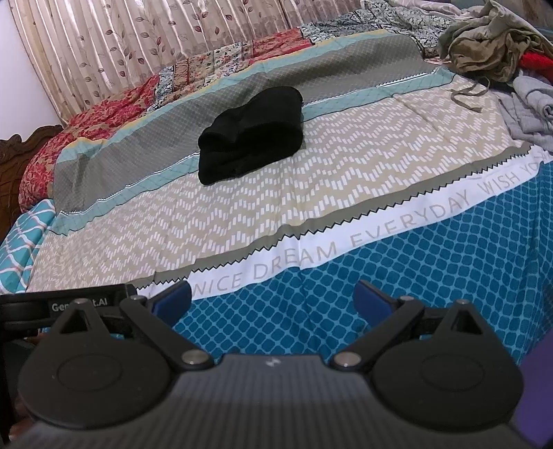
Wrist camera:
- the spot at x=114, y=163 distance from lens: 25 inches
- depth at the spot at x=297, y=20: 38 inches
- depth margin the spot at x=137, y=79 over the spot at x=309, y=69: 20 inches
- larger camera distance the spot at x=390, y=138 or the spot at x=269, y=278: the spot at x=390, y=138
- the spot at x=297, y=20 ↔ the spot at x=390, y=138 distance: 42 inches
